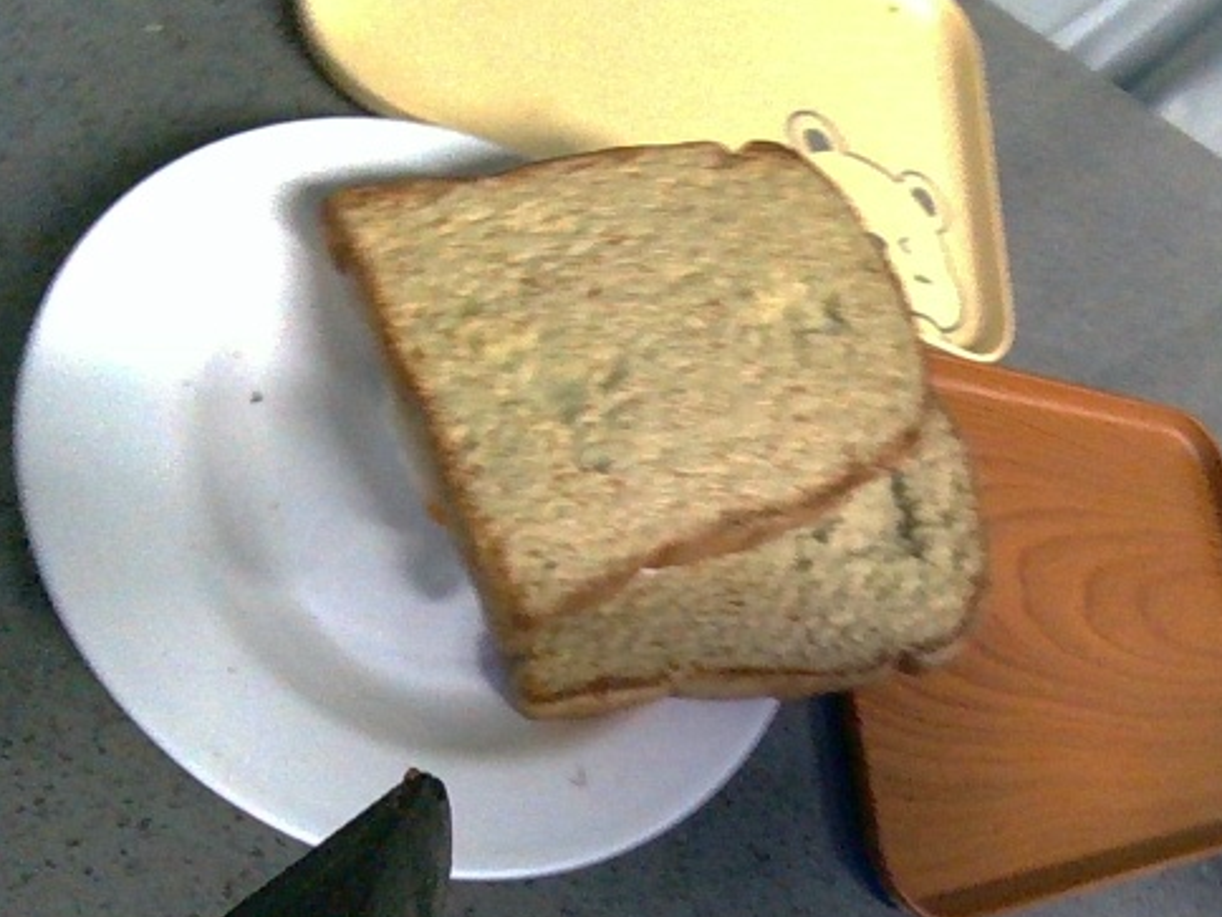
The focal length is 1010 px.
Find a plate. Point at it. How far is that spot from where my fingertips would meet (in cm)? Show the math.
Where the fingertips would meet: at (847, 813), depth ≈ 10.2 cm
Plate: at (205, 534), depth ≈ 22.0 cm
Ahead = object depth − fingertip depth = 22.0 − 10.2 = 11.8 cm
Right of the fingertips ≈ -13.1 cm
Down from the fingertips ≈ -3.6 cm
Total distance = √(ahead² + right² + down²) = √(11.8² + (-13.1)² + (-3.6)²) = 18.0 cm
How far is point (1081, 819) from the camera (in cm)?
39.6
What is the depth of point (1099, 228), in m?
0.56
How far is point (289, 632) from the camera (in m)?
0.23
